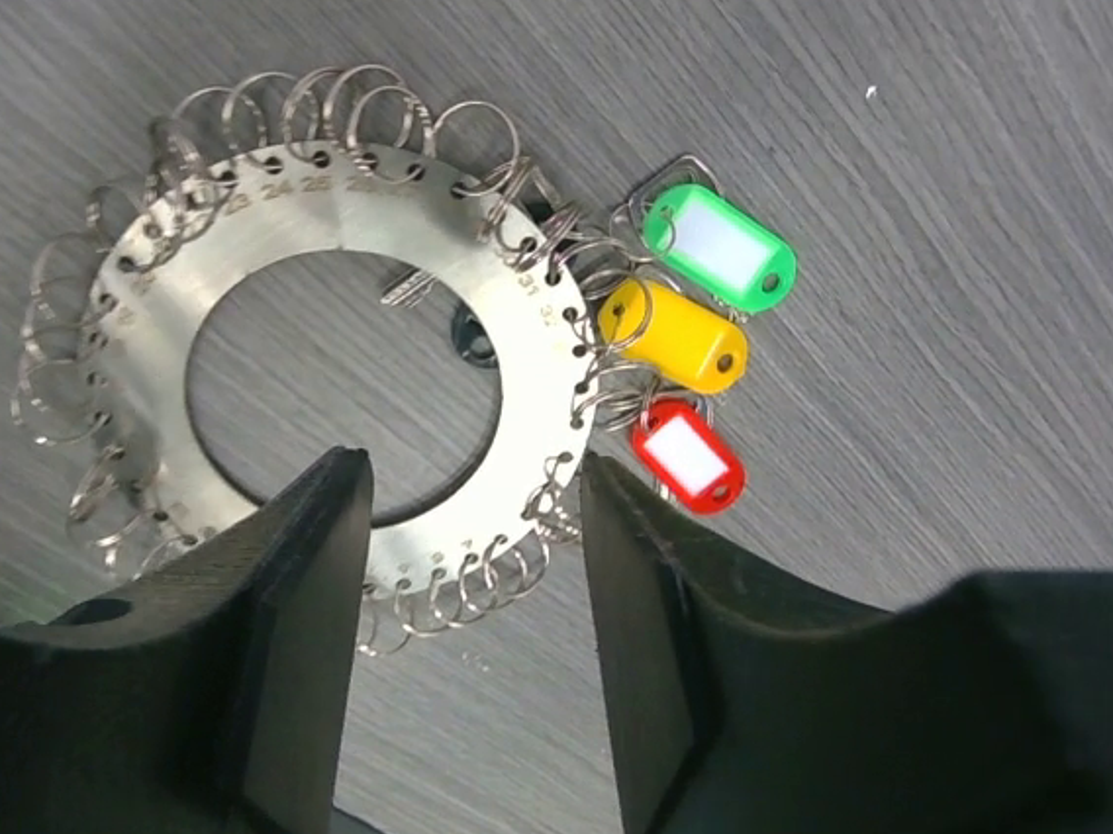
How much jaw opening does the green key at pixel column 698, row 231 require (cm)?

2.1cm

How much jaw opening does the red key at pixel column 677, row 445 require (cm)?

2.2cm

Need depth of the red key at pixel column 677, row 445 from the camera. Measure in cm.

23.0cm

